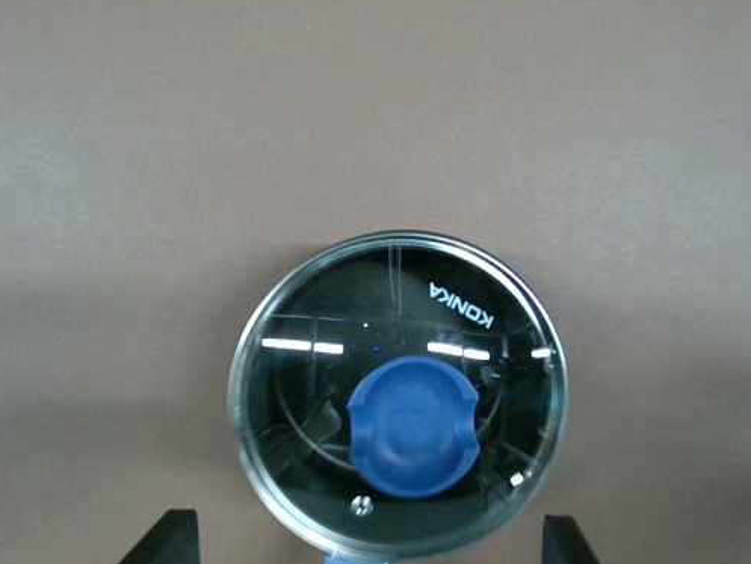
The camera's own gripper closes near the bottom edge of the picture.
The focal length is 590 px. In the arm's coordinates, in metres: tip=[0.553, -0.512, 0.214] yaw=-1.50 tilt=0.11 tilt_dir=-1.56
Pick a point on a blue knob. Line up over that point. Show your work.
Blue knob: pixel (410, 428)
Going straight down, the gripper lands at: (362, 455)
Offset right in the image ≈ 0.021 m
Offset up in the image ≈ 0.010 m
Image right, in the arm's axes = (cos(yaw), sin(yaw)) = (cos(-1.50), sin(-1.50)) = (0.071, -0.997)
Image up, in the arm's axes = (-sin(yaw), cos(yaw)) = (0.997, 0.071)
Move = offset right × image right + offset up × image up = 0.021 × (0.071, -0.997) + 0.010 × (0.997, 0.071) = (0.011, -0.020) m
New position = tip + move = (0.553, -0.512) + (0.011, -0.020) = (0.564, -0.532) m
Distance to move = √(0.011² + (-0.020)²) = 0.023 m
Lined up before moving (within 0.02 m)? 0.023 ≥ 0.02, so no
